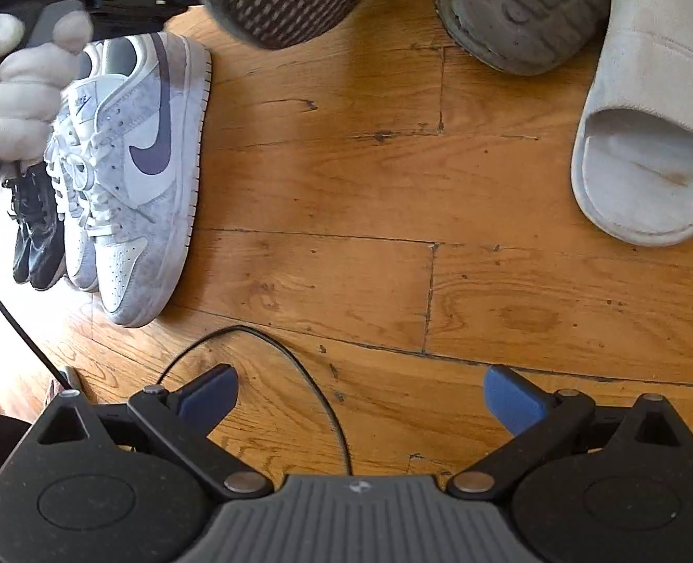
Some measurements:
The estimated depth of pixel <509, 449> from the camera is 6.7 centimetres.
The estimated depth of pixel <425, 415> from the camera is 21.6 centimetres.
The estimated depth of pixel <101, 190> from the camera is 24.9 centimetres.
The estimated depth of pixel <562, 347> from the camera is 18.4 centimetres.
